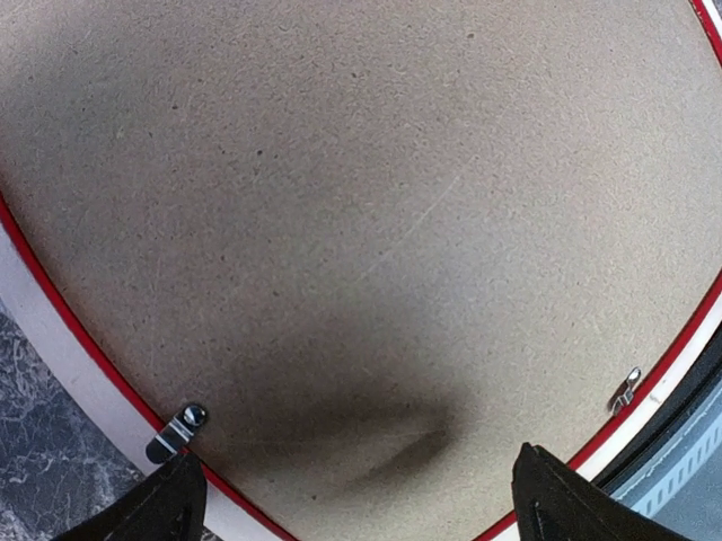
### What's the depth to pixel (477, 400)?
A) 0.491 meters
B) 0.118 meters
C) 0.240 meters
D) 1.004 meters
B)

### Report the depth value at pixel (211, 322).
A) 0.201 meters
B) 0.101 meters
B)

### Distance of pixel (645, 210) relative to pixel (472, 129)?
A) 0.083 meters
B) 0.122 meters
A)

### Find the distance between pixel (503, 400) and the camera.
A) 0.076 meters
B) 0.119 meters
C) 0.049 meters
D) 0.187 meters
B)

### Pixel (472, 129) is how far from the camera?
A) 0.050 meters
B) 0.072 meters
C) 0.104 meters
C)

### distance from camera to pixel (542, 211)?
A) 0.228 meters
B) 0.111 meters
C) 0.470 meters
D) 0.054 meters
B)

